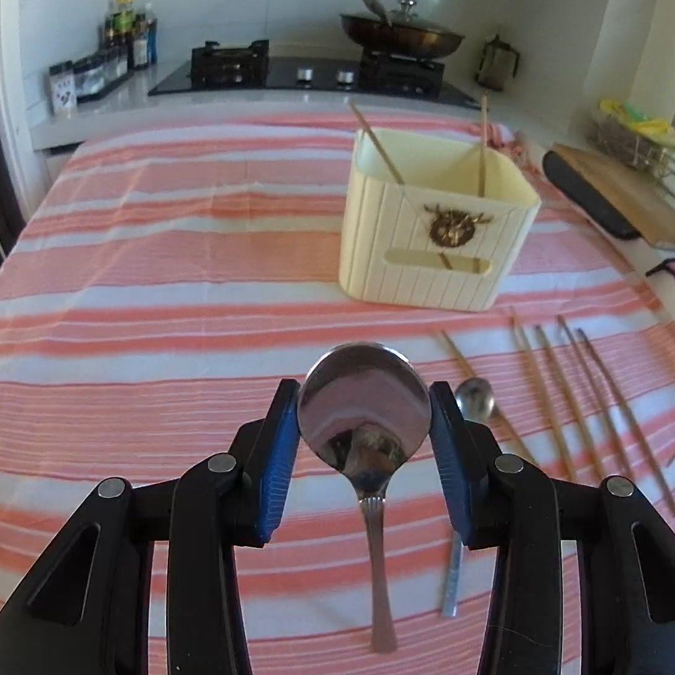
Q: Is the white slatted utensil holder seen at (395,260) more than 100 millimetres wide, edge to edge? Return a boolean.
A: True
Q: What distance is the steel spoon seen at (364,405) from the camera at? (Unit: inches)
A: 4.2 inches
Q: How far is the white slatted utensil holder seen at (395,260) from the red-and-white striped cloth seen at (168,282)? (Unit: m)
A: 0.212 metres
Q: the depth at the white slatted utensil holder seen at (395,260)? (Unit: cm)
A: 32.1 centimetres
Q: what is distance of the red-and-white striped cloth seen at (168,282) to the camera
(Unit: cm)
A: 32.8 centimetres
